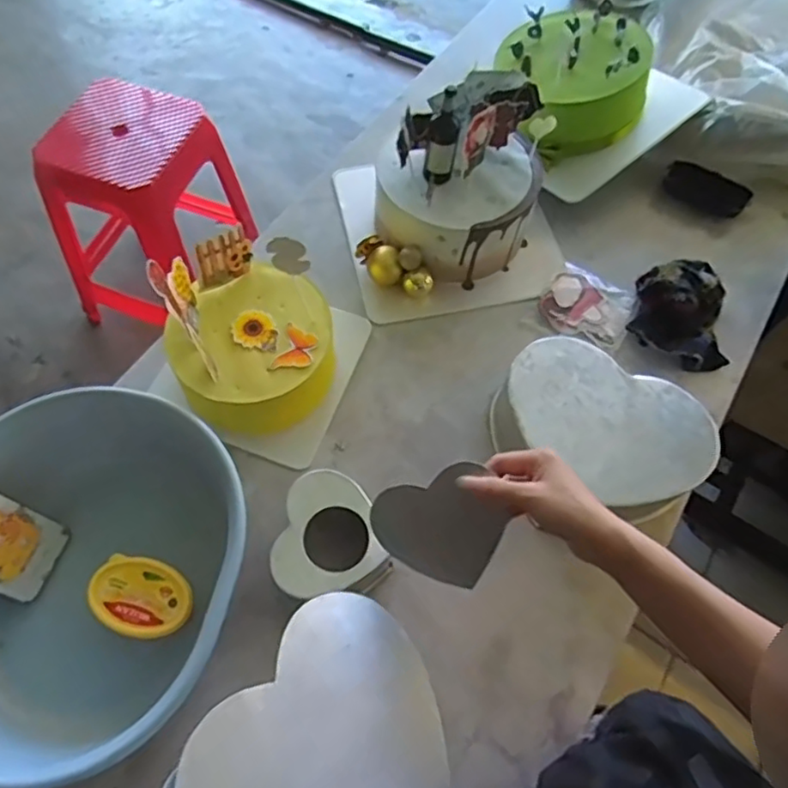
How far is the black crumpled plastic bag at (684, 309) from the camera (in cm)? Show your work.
Edge pixels: (687, 259), (687, 371)
Real size ≈ 13.2 cm
Size in pixels = 371 − 259 = 112 px
Focal length ≈ 630 px
Distance from the camera = focal length × real size ÷ size in pixels = 630 × 13.2 ÷ 112 = 74.2 cm
